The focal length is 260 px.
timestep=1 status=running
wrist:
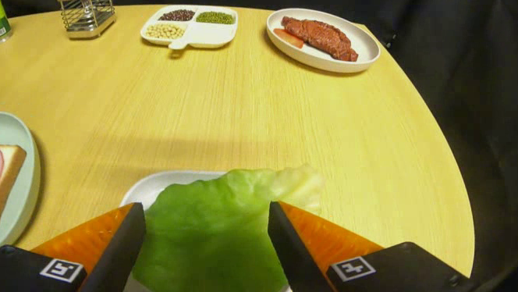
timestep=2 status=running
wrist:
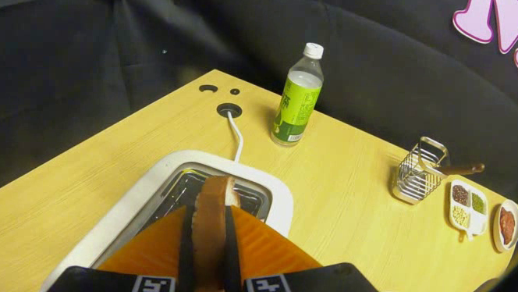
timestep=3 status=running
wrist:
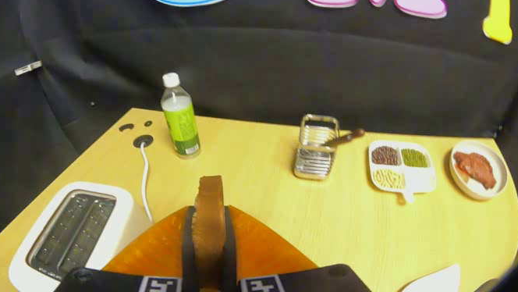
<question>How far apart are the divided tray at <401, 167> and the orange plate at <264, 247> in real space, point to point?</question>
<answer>0.508m</answer>
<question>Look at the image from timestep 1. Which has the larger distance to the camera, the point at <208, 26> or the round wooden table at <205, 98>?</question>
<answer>the point at <208, 26></answer>
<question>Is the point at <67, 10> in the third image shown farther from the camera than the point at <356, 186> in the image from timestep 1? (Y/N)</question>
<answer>Y</answer>
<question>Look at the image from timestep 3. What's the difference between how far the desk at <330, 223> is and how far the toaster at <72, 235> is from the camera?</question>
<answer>0.214m</answer>
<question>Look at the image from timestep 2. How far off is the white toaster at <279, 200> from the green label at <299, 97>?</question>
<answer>0.279m</answer>
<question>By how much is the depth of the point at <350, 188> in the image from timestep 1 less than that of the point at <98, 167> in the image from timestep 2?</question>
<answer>0.123m</answer>
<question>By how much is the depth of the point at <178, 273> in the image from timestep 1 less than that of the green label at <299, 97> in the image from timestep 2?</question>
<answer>0.291m</answer>
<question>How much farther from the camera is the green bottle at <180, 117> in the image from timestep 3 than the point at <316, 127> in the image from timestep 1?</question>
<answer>0.207m</answer>
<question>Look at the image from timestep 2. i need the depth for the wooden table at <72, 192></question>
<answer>0.318m</answer>
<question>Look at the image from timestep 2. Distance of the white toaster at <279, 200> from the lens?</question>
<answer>0.202m</answer>
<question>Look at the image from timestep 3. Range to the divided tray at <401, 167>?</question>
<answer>0.507m</answer>
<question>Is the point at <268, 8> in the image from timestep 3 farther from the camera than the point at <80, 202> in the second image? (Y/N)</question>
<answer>Y</answer>
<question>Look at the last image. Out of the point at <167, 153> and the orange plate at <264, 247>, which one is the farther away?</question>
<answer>the point at <167, 153></answer>
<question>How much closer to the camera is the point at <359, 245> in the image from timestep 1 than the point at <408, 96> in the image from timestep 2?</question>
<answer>0.446m</answer>
